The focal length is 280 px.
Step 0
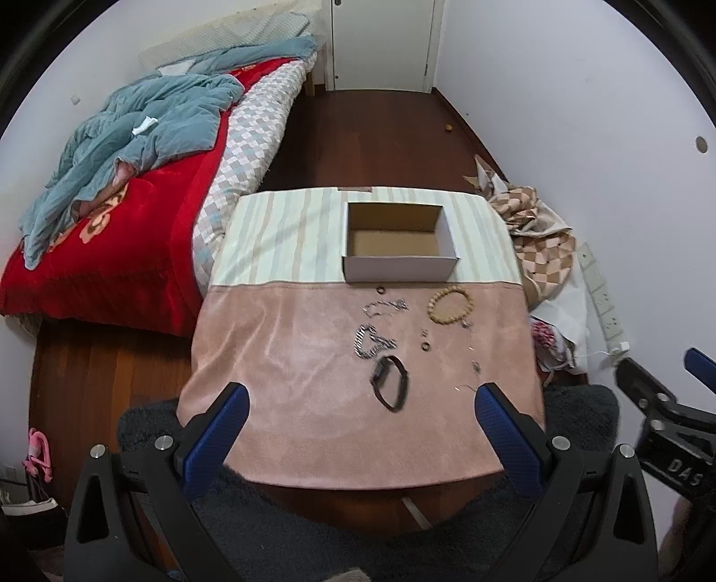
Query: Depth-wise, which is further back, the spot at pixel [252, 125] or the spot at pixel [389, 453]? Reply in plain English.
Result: My answer is the spot at pixel [252, 125].
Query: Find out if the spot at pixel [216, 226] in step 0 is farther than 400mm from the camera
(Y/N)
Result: Y
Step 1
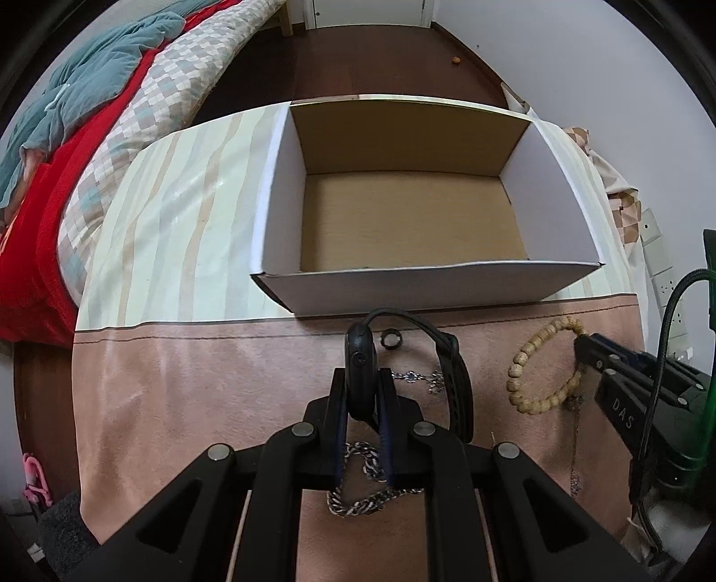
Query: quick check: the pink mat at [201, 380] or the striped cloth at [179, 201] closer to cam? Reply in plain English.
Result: Closer: the pink mat
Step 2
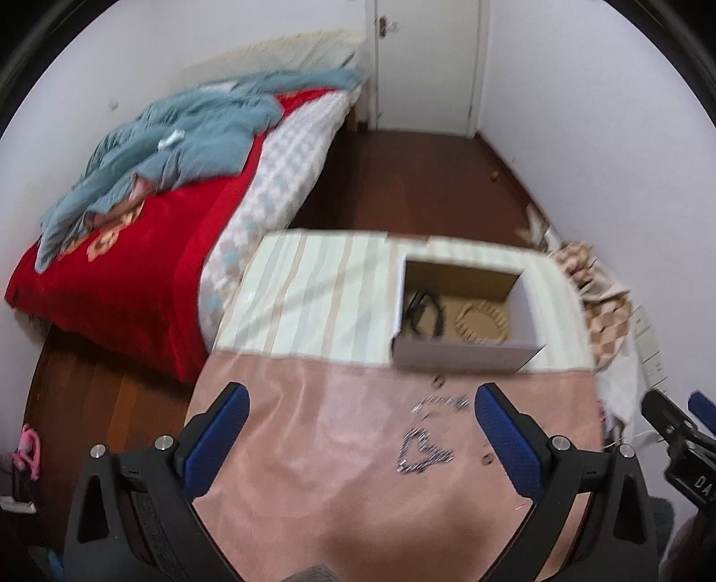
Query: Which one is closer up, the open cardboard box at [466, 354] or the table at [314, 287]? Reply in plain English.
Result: The open cardboard box is in front.
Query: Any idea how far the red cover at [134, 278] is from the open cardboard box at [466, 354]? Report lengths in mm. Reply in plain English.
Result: ~544mm
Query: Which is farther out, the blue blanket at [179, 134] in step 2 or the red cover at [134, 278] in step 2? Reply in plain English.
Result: It would be the blue blanket.
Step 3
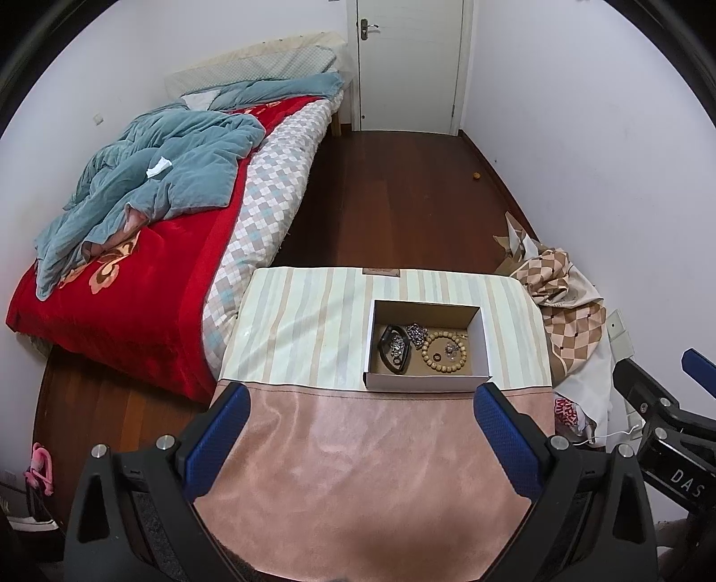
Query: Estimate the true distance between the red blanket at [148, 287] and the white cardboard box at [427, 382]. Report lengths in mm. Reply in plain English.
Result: About 565mm.
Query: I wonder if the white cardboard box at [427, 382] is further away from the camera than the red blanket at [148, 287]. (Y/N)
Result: N
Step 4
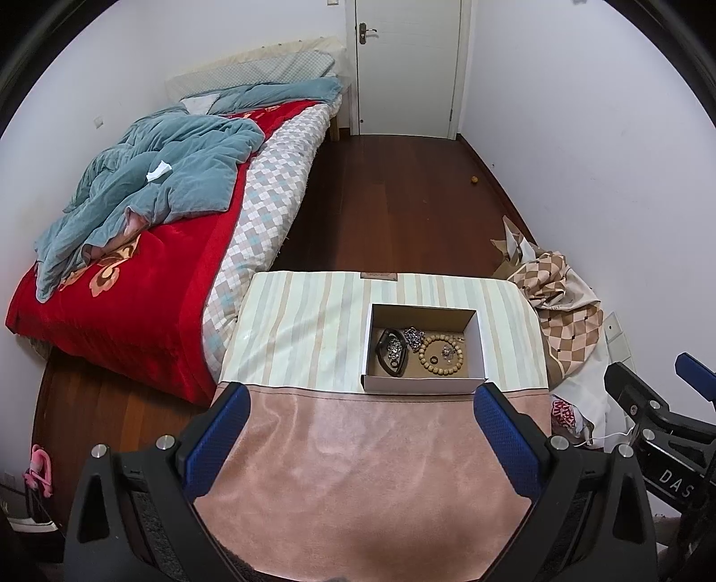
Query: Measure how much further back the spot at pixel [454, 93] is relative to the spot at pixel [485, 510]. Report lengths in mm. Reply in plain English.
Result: Roughly 1340mm farther from the camera.
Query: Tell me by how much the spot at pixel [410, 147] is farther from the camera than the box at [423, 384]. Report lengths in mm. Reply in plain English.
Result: By about 1501mm.
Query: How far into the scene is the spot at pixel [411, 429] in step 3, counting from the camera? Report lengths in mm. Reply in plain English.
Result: It's about 368mm away.
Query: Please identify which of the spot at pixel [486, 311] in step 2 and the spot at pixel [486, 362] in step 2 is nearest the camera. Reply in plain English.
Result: Going with the spot at pixel [486, 362] in step 2.
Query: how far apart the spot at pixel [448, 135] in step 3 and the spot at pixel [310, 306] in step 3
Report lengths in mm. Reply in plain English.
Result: Just about 2269mm.
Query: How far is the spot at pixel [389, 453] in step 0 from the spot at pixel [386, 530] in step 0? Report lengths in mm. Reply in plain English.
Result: Around 516mm.
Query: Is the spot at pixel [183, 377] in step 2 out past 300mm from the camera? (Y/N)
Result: Y
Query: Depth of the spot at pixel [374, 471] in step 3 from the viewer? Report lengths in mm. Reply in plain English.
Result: 334mm or so.
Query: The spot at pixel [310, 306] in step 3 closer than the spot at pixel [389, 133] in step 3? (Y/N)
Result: Y
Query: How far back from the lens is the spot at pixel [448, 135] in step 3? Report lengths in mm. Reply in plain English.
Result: The depth is 1980mm.
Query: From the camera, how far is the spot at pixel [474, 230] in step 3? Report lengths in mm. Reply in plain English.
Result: That's 1261mm.
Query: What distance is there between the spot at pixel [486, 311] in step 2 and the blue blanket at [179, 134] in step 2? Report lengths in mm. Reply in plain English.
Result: Estimated: 903mm.
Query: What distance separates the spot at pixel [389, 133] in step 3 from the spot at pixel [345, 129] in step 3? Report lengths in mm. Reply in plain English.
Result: Around 375mm, point to point.
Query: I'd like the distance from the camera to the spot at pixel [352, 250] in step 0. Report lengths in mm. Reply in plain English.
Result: 479mm from the camera.
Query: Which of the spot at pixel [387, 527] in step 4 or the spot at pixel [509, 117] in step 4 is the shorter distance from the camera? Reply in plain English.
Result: The spot at pixel [387, 527] in step 4 is closer to the camera.
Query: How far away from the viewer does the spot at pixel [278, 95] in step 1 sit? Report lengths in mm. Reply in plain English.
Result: Roughly 876mm.
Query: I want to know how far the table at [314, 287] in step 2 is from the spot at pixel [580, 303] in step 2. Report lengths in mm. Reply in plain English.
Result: I'd say 464mm.
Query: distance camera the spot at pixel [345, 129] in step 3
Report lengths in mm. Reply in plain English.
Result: It's 1987mm away.
